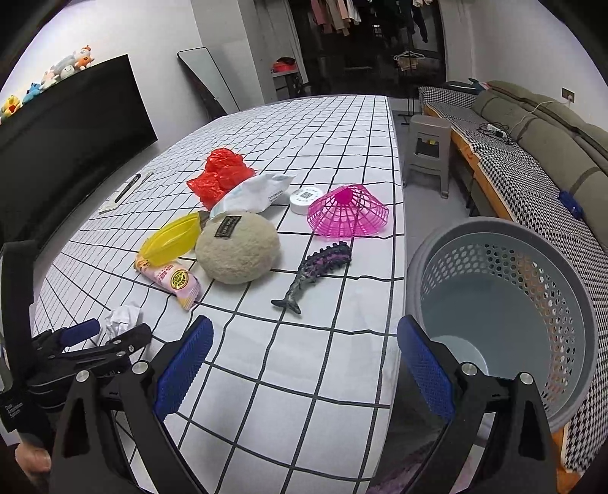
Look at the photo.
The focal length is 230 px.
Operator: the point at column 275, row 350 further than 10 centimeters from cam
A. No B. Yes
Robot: B.
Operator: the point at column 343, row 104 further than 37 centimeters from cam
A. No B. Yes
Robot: B.
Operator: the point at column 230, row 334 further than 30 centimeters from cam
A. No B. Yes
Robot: A.
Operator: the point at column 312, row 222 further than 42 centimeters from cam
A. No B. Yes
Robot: A.
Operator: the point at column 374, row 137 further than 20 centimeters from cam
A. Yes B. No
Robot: A.
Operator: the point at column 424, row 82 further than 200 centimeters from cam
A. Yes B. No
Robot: A.
